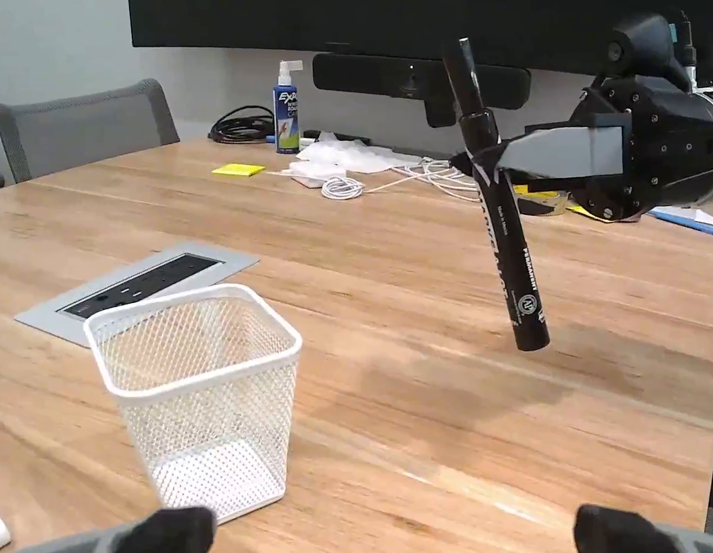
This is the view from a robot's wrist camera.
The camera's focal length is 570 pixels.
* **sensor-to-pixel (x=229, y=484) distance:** 30 cm
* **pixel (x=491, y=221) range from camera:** 29 cm
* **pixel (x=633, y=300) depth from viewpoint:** 62 cm
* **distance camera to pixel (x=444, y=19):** 111 cm
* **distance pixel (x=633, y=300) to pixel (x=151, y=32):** 133 cm
